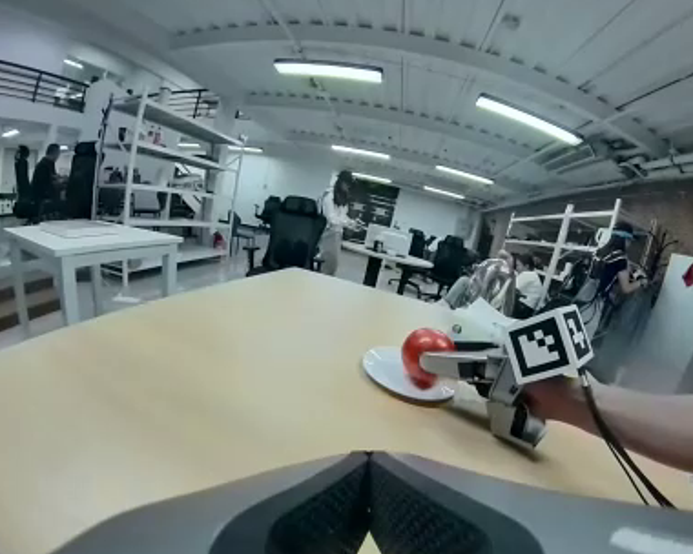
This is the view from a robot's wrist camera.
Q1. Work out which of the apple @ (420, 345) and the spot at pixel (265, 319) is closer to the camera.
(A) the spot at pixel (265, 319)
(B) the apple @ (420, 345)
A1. B

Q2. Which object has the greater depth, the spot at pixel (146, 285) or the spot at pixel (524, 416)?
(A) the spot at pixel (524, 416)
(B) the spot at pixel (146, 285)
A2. B

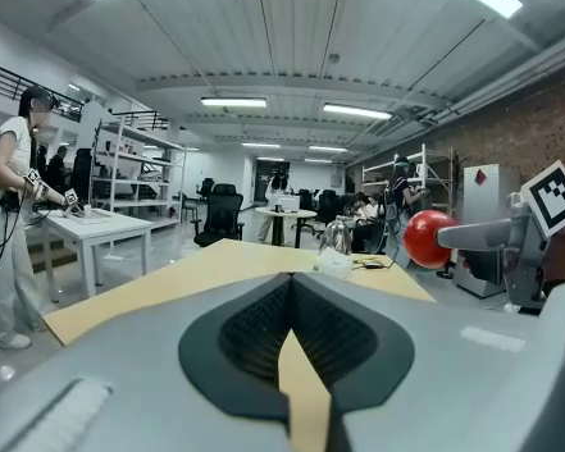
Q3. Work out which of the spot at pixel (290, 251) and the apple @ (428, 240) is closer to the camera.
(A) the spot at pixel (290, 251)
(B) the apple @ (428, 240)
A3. B

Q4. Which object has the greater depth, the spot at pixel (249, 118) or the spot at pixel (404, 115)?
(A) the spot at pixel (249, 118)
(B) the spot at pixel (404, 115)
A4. A

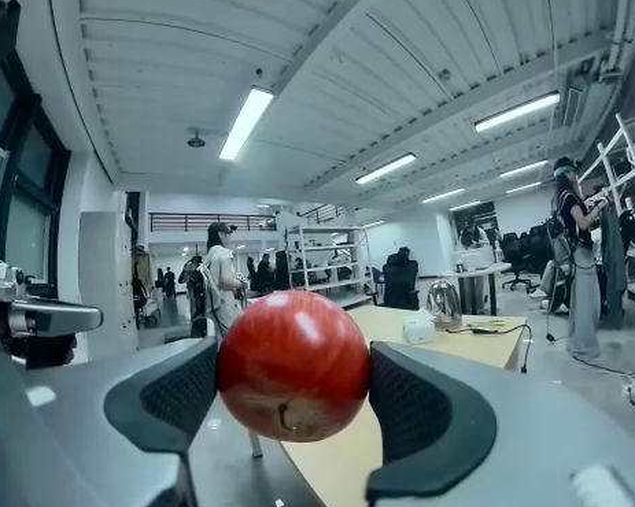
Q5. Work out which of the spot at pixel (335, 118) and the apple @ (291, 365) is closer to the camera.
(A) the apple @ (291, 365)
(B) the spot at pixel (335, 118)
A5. A

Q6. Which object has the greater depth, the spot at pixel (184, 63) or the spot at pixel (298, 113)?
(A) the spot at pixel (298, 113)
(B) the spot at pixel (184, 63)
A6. A

